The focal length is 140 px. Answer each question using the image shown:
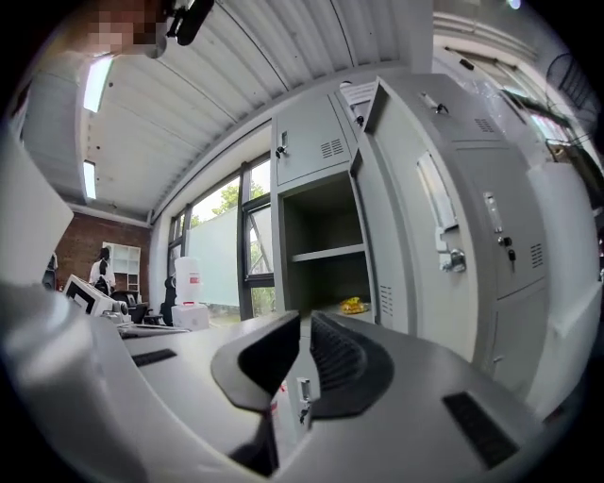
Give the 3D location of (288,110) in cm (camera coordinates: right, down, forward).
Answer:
(-7.8, -61.6, 53.0)

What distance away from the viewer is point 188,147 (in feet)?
4.838

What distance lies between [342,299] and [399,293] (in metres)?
0.506

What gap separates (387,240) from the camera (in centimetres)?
22.6

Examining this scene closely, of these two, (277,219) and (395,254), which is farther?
(277,219)

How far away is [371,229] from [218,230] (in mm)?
2002

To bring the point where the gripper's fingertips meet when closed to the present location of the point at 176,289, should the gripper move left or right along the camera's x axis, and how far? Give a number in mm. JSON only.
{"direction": "left", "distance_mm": 1231}

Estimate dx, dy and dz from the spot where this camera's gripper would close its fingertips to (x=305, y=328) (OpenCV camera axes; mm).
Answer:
(8, 186, 248)

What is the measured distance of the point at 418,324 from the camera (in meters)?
0.155

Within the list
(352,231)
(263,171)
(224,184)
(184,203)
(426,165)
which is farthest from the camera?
(184,203)

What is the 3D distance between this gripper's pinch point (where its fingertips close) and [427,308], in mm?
173

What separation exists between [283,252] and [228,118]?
191.5cm

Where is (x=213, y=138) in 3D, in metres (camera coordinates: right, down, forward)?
(-1.225, -1.391, 1.475)

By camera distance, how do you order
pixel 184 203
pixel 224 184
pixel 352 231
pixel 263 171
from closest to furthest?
pixel 352 231
pixel 263 171
pixel 224 184
pixel 184 203

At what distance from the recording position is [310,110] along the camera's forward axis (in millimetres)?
473

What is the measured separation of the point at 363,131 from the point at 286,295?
0.452 metres

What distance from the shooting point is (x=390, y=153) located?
19.4cm

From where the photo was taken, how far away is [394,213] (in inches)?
7.79

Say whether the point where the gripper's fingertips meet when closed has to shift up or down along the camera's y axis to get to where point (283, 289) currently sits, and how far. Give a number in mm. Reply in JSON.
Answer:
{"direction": "down", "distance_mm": 87}

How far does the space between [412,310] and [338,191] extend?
0.416 m

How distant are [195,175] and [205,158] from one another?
1.399 ft

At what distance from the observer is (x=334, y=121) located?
1.363 ft

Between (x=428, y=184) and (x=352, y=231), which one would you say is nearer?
(x=428, y=184)

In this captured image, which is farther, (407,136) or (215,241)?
(215,241)

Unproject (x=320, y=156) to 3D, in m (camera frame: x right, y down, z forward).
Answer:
(0.050, -0.275, 0.417)

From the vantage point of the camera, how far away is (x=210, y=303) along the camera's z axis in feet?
5.581

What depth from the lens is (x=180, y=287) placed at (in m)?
1.054
